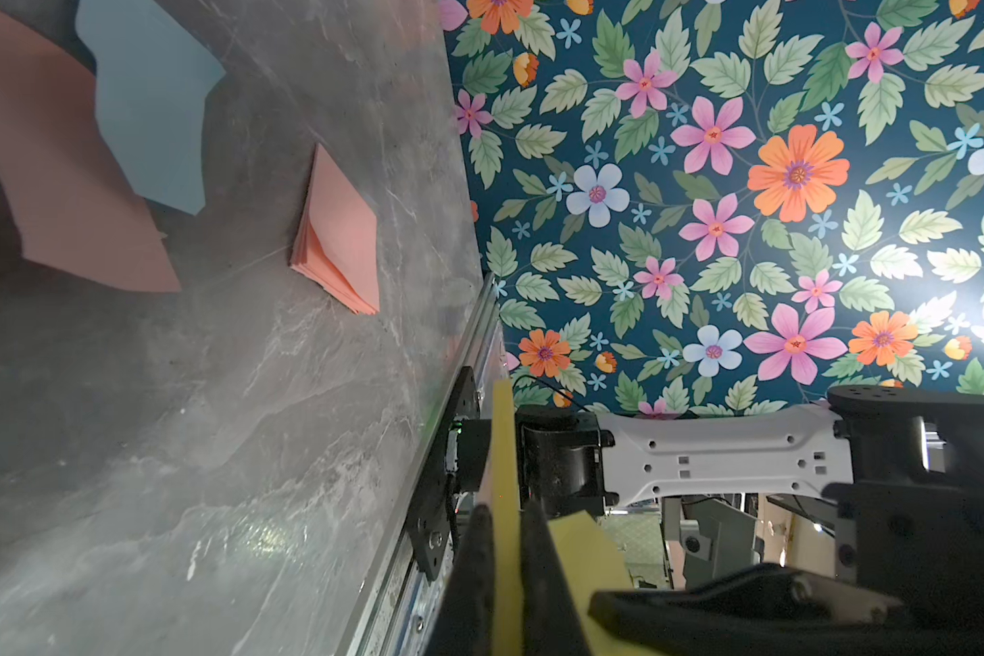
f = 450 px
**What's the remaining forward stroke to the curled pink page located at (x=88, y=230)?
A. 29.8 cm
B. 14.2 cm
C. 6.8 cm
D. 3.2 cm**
C

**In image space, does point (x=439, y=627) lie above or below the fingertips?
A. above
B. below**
B

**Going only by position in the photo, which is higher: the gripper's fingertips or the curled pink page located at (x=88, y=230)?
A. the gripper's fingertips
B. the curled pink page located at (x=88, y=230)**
B

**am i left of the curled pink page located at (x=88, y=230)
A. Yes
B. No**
B

